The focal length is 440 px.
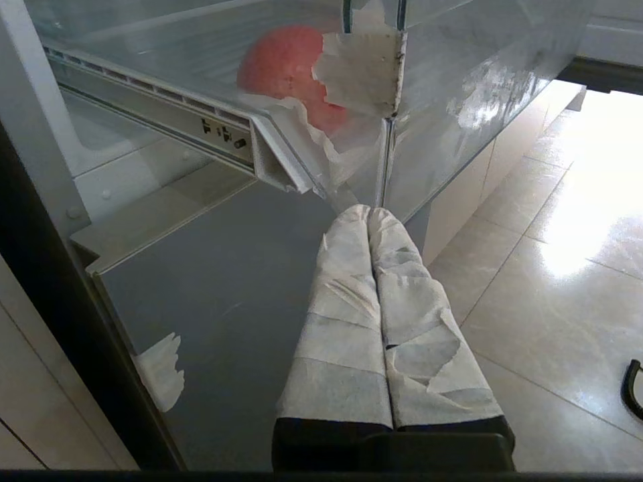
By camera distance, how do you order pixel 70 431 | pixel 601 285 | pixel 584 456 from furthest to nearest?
1. pixel 601 285
2. pixel 584 456
3. pixel 70 431

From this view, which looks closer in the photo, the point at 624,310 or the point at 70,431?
the point at 70,431

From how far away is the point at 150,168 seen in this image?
0.397 m

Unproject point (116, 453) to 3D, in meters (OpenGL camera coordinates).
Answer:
(-0.264, -0.274, -0.558)

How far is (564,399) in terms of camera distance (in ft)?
3.650

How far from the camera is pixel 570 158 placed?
79.47 inches

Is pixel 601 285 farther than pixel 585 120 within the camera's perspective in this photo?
No

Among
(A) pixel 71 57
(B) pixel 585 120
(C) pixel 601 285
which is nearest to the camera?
(A) pixel 71 57

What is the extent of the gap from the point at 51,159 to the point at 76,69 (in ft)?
0.224

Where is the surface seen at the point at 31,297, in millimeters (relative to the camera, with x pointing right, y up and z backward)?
(-277, -54, -417)

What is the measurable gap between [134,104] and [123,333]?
0.616 ft

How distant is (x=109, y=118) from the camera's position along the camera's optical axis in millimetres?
354

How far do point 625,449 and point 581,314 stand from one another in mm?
421

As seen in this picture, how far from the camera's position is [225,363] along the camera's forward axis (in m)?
0.494

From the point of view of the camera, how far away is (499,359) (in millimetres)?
1214

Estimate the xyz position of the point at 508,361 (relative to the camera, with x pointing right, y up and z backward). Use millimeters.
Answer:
(527, -340, -1205)

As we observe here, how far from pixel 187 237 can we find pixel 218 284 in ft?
0.241

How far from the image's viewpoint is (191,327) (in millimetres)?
424

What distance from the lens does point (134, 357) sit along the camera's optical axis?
1.274ft

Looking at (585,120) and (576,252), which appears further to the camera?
(585,120)

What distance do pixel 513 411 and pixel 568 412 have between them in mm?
139

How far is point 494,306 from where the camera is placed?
4.469ft

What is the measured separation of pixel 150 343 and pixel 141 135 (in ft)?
0.602
